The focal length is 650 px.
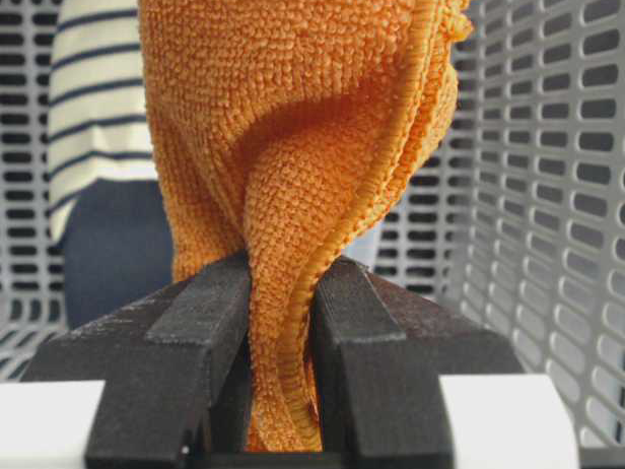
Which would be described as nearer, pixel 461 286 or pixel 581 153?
pixel 581 153

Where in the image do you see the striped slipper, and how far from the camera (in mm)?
(94,101), 331 mm

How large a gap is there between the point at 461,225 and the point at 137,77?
0.789 feet

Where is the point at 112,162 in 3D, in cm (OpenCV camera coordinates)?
(-10.3, -3.7, 33.0)

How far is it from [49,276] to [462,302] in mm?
276

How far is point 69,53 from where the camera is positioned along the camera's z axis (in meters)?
0.336

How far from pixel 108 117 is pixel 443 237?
24.6 centimetres

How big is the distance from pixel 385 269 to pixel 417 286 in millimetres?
27

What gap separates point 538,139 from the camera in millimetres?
359

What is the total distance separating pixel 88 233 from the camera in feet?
1.119

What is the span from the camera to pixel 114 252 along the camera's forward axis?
340 millimetres

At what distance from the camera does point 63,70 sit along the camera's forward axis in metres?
0.337

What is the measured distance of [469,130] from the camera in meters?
0.435

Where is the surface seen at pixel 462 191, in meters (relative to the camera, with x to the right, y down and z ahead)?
(0.103, -0.030, 0.446)

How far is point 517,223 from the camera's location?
37.8cm

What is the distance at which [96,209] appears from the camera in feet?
1.111

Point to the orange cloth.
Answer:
(297,141)
